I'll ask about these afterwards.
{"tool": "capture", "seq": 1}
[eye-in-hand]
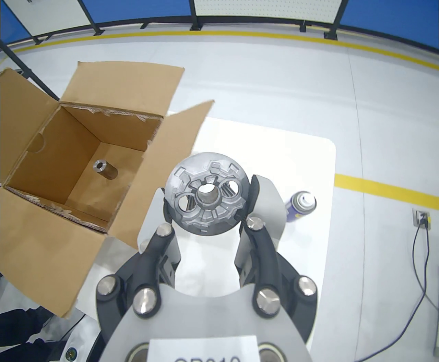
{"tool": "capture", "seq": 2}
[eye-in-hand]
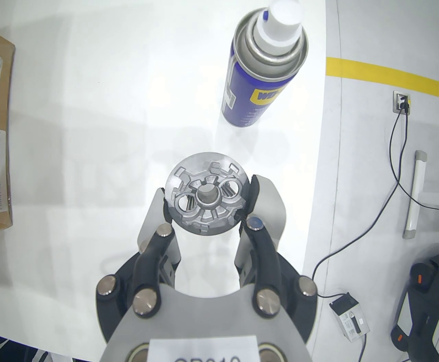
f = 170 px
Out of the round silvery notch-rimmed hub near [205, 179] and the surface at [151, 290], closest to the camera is the surface at [151, 290].
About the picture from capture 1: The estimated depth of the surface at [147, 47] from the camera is 74 inches.
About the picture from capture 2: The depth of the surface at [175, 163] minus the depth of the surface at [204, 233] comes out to 3 inches.
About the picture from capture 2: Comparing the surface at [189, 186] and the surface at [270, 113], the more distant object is the surface at [270, 113].
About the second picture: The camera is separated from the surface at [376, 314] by 32 inches.
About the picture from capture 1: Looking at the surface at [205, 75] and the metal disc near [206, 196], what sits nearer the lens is the metal disc near [206, 196].
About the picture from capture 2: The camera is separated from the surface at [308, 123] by 7 inches.
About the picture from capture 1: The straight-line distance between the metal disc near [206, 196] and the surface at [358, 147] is 57 inches.
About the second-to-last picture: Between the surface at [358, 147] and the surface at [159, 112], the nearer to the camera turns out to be the surface at [159, 112].
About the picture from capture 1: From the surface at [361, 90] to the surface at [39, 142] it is 80 inches.
